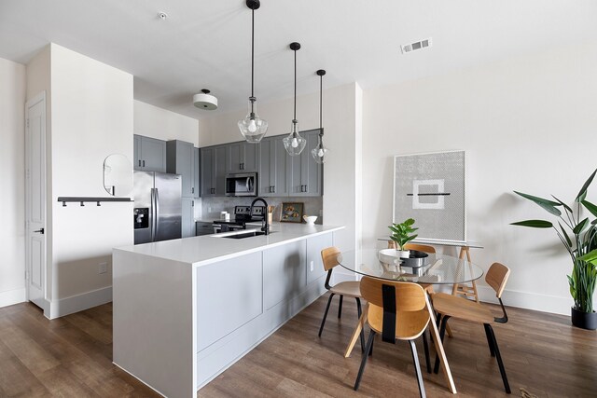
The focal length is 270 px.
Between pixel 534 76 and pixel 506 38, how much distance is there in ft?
2.28

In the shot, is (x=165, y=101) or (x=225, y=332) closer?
(x=225, y=332)

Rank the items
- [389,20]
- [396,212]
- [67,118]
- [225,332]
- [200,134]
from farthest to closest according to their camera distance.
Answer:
[200,134], [396,212], [67,118], [389,20], [225,332]

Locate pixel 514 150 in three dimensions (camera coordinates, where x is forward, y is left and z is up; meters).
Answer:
(3.24, -2.60, 0.58)

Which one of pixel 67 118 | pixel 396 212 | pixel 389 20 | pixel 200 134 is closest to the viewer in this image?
pixel 389 20

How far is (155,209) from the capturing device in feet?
13.3

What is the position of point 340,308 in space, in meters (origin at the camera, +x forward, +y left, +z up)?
(2.86, -0.45, -1.16)

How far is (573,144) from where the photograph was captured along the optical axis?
298cm

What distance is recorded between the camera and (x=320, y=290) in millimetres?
3609

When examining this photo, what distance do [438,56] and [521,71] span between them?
3.31 ft

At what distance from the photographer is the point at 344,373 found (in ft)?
6.59

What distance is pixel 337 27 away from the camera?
266cm

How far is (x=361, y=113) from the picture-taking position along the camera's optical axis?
4.18m

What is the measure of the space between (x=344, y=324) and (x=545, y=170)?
2.89 meters

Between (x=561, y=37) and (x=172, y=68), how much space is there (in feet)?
14.6

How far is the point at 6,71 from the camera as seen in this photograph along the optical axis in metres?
3.20

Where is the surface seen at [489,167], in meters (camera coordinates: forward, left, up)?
(3.37, -2.39, 0.40)

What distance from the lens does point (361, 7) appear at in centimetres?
238

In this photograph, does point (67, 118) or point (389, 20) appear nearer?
point (389, 20)

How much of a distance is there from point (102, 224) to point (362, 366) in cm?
332

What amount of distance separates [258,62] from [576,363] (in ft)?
13.7

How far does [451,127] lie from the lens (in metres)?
3.59
